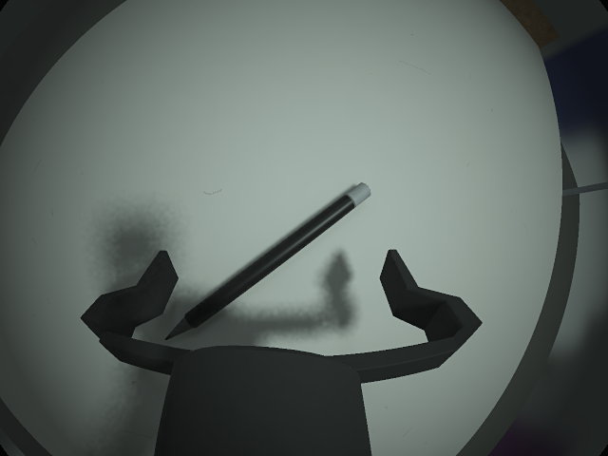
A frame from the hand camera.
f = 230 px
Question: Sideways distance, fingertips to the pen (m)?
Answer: left by 0.002 metres

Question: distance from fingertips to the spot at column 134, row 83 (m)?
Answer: 0.163 metres

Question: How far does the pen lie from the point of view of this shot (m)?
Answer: 0.117 metres

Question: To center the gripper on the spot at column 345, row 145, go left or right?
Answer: right

